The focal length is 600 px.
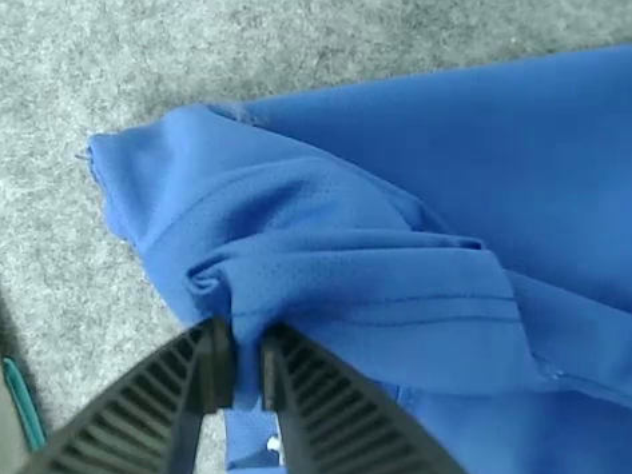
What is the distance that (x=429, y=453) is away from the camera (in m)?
0.089

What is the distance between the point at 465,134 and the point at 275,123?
0.054 metres

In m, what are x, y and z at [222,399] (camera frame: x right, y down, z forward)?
(-0.019, 0.033, 0.120)

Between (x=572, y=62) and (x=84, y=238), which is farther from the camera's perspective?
(x=84, y=238)

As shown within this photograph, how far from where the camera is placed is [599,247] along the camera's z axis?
0.587 ft

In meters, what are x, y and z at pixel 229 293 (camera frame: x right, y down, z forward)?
(-0.019, 0.012, 0.133)

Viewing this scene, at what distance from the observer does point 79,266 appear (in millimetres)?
196

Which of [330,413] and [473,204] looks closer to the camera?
[330,413]

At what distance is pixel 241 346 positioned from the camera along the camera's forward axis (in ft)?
0.420

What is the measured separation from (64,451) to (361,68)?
14.3cm

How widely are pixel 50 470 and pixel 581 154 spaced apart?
15.6 cm

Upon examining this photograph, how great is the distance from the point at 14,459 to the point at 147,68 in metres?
0.133

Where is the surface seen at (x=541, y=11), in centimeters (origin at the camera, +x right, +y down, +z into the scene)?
(6.8, -6.9, 18.8)

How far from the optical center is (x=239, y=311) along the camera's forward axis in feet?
0.422

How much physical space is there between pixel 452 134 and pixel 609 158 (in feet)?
0.145

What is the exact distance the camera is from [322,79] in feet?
0.626

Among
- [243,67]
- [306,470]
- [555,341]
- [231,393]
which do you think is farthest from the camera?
[243,67]

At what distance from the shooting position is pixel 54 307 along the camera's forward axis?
196 mm

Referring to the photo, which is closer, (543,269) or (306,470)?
(306,470)

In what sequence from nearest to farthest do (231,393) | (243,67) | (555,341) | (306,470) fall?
(306,470), (231,393), (555,341), (243,67)

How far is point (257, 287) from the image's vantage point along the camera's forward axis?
12.9 cm

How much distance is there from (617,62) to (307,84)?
0.087 m

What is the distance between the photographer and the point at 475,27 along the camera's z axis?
18.9 cm
